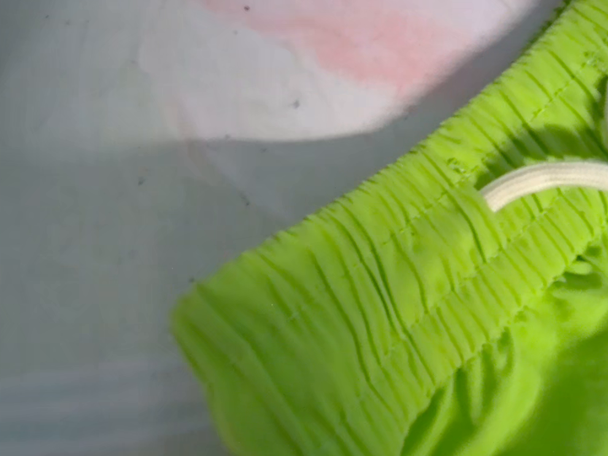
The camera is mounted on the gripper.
- Under 5.2 centimeters from the camera, the gathered waistband at (421, 261)?
- nope
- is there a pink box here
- nope
